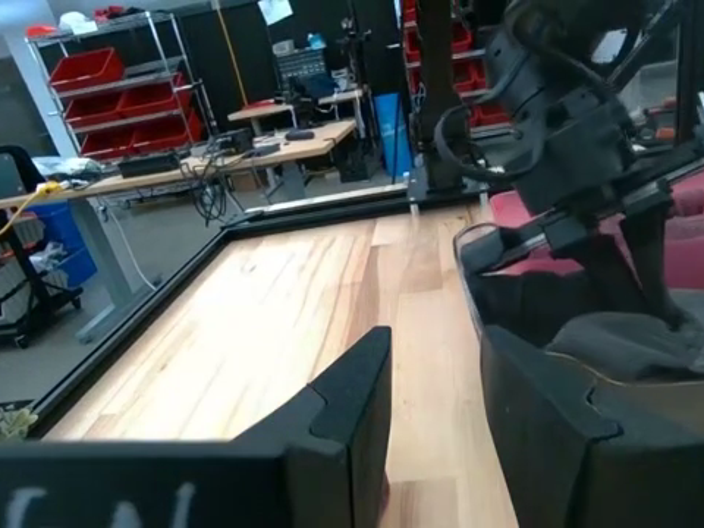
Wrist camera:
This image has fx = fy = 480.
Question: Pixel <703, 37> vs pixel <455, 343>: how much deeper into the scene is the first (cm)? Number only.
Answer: 18.4

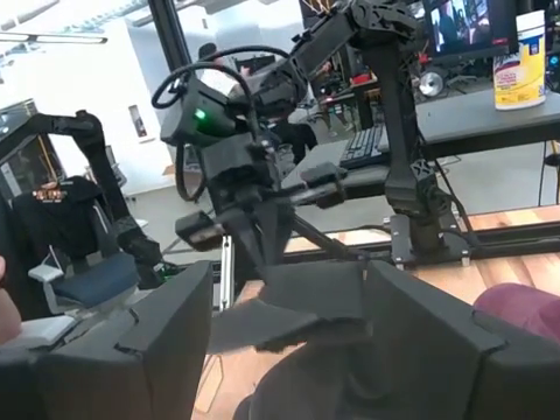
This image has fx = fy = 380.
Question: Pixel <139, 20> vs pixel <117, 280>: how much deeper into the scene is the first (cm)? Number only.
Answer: 275.9

